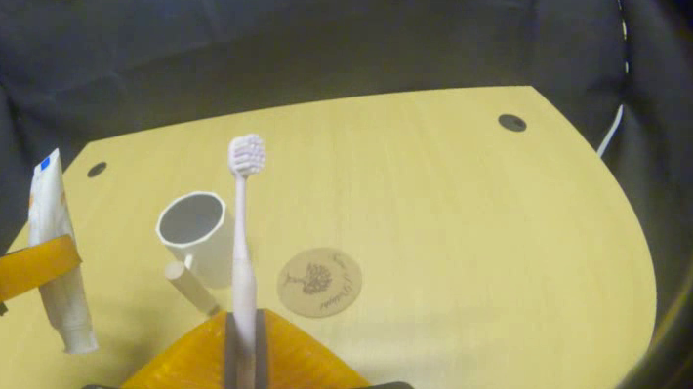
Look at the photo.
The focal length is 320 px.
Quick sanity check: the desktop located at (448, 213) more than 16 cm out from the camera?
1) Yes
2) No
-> 1)
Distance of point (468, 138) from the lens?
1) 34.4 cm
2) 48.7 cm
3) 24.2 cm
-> 2)
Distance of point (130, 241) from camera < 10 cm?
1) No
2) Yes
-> 1)
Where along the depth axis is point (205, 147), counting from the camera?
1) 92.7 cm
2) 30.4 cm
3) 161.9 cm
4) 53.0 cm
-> 4)
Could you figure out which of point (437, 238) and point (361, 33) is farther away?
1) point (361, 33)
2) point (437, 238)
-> 1)
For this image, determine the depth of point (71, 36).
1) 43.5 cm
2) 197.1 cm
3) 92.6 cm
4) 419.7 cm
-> 1)
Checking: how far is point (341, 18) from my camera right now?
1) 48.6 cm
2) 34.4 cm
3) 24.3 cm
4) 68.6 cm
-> 1)
